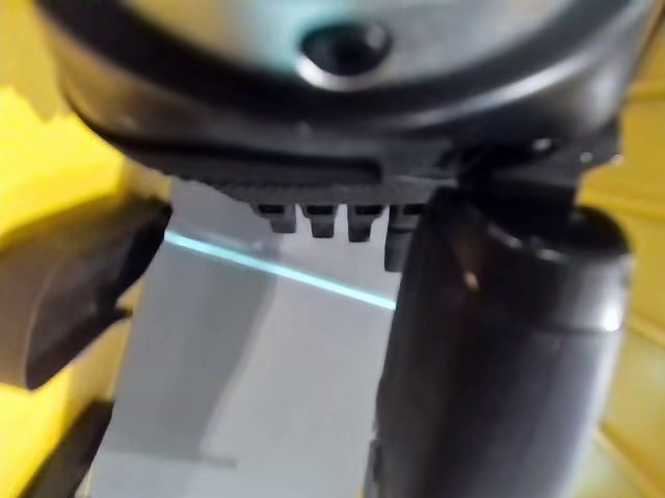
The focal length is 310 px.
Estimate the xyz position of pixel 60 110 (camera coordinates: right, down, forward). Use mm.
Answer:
(-202, -111, 216)

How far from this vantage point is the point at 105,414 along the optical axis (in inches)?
20.13

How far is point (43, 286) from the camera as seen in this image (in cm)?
21.2

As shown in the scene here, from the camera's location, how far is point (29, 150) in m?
0.198

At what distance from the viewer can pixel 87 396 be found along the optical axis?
49.9cm

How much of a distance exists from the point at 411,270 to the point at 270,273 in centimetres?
69.9

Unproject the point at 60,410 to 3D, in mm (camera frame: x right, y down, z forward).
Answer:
(-366, 184, 394)

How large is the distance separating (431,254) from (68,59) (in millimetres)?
63

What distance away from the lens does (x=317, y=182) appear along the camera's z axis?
62 mm

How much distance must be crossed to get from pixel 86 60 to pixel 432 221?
58 millimetres

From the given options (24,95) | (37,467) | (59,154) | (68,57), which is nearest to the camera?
(68,57)

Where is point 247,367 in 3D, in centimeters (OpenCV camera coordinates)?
(-22.9, 23.6, 72.4)

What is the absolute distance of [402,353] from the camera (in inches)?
2.47

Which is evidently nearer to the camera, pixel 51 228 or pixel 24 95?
pixel 24 95

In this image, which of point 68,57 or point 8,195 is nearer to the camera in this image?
point 68,57

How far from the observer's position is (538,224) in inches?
1.90

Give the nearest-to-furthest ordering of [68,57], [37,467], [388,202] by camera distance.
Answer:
[68,57]
[388,202]
[37,467]

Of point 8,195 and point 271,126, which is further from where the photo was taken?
point 8,195

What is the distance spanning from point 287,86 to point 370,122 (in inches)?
0.53

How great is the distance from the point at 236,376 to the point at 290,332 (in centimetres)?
15.7

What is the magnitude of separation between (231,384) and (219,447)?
0.147 m

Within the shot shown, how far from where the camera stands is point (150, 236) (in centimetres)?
43.2

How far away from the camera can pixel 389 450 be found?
6.8cm
